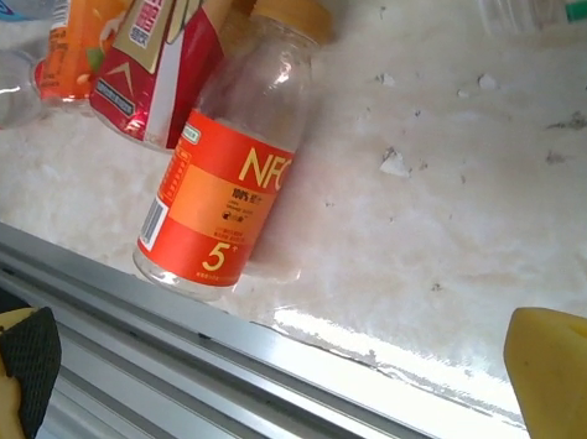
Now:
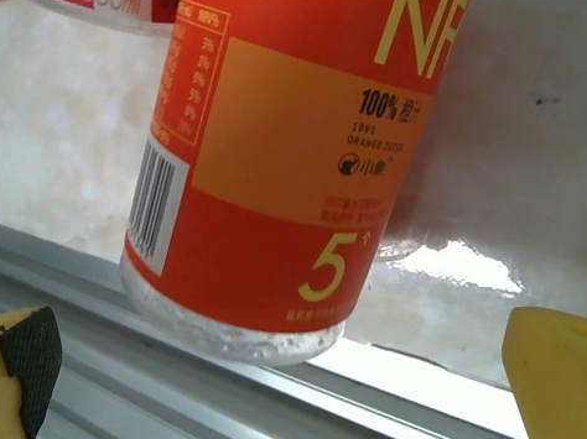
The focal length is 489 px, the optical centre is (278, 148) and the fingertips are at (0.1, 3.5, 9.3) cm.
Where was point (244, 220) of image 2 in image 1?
[184, 231]
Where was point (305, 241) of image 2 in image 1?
[206, 242]
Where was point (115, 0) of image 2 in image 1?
[152, 139]
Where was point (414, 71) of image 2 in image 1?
[256, 184]
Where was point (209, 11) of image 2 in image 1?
[185, 152]
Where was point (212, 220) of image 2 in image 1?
[173, 229]
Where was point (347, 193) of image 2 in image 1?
[225, 226]
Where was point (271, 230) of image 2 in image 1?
[194, 236]
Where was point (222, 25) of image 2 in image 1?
[188, 158]
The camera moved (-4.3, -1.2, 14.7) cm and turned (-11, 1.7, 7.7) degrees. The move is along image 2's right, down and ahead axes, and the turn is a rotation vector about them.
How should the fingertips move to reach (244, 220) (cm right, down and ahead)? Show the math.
Match in image 1: (184, 231)
Lens distortion: small
Without the rotation = (184, 231) rotated by (11, -1.7, -7.7) degrees = (176, 149)
Disparity in y = 149 - 220 = -71 px
Pixels from centre = 149 - 148 = 1 px
Depth = (focal length × move down - pixels from centre × move ahead) / disparity = (489 × (-1.2) - 1 × 14.7) / (-71) = (-586.8 - 14.7) / (-71) = -601.5 / (-71) = 8.5 cm
Right of the camera = (x - centre x) × depth / focal length = (244 - 278) × 8.5 / 489 = -0.6 cm
Down from the camera = (y - centre y) × depth / focal length = (220 - 148) × 8.5 / 489 = 1.3 cm
From the fingertips = (right, down, depth) - fingertips = (-0.6, 1.3, 8.5) - (0.1, 3.5, 9.3) = (-0.7, -2.2, -0.8) cm
Between the fingers? no
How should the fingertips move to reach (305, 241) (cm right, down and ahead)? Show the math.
Match in image 1: (206, 242)
Lens distortion: small
Without the rotation = (206, 242) rotated by (11, -1.7, -7.7) degrees = (200, 157)
Disparity in x = 200 - 305 = -105 px
Pixels from centre = 200 - 278 = -78 px
Depth = (focal length × move right - pixels from centre × move ahead) / disparity = (489 × (-4.3) - (-78) × 14.7) / (-105) = (-2102.7 - (-1146.6)) / (-105) = -956.1 / (-105) = 9.1 cm
Right of the camera = (x - centre x) × depth / focal length = (305 - 278) × 9.1 / 489 = 0.5 cm
Down from the camera = (y - centre y) × depth / focal length = (241 - 148) × 9.1 / 489 = 1.7 cm
From the fingertips = (right, down, depth) - fingertips = (0.5, 1.7, 9.1) - (0.1, 3.5, 9.3) = (0.4, -1.8, -0.2) cm
Between the fingers? maybe
